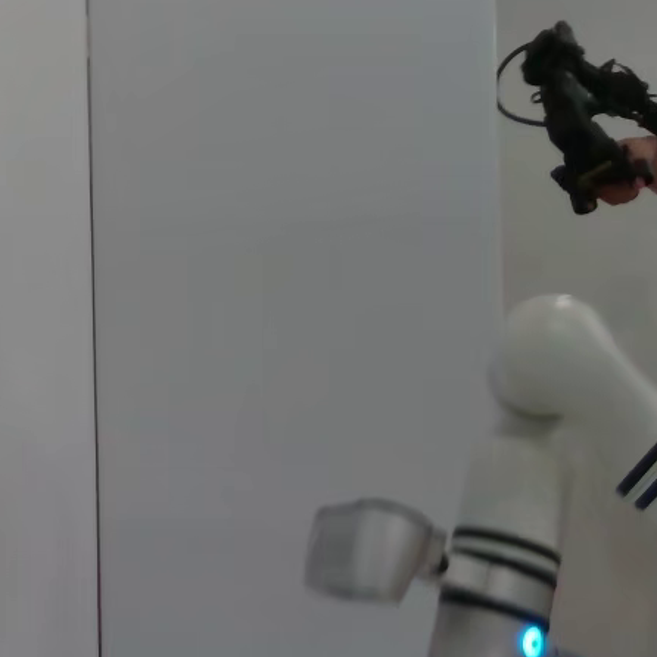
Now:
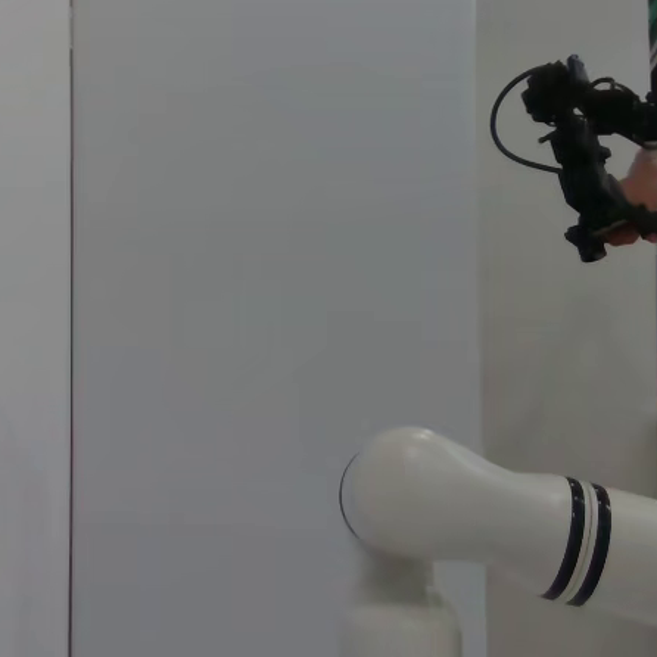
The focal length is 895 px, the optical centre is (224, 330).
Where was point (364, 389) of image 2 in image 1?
[386, 395]
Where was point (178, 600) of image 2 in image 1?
[204, 606]
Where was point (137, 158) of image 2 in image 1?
[156, 166]
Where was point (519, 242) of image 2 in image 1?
[554, 229]
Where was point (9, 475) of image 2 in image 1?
[33, 486]
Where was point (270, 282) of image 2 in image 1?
[290, 288]
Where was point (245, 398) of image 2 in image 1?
[267, 405]
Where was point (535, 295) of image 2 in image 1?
[571, 282]
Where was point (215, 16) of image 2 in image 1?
[231, 21]
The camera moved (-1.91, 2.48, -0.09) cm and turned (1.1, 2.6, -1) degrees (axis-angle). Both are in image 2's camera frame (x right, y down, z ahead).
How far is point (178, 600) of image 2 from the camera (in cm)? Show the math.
Match in image 1: (204, 606)
Lens distortion: small
Corrected for the turn = (204, 606) rotated by (-1.1, -2.6, 1) degrees = (158, 625)
Disparity in y = 625 - 600 = 25 px
Pixels from centre = 625 - 330 = 295 px
Depth = (focal length * move down - pixels from centre * move ahead) / disparity = (895 * 2.48 - 295 * (-0.09)) / 25 = (2219.6 - (-26.55)) / 25 = 2246.15 / 25 = 89.8 cm
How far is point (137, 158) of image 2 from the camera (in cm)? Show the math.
Match in image 1: (156, 166)
Lens distortion: small
Corrected for the turn = (156, 166) rotated by (-1.1, -2.6, 1) degrees = (118, 182)
Disparity in y = 182 - 158 = 24 px
Pixels from centre = 182 - 330 = -148 px
Depth = (focal length * move down - pixels from centre * move ahead) / disparity = (895 * 2.48 - (-148) * (-0.09)) / 24 = (2219.6 - 13.32) / 24 = 2206.28 / 24 = 91.9 cm
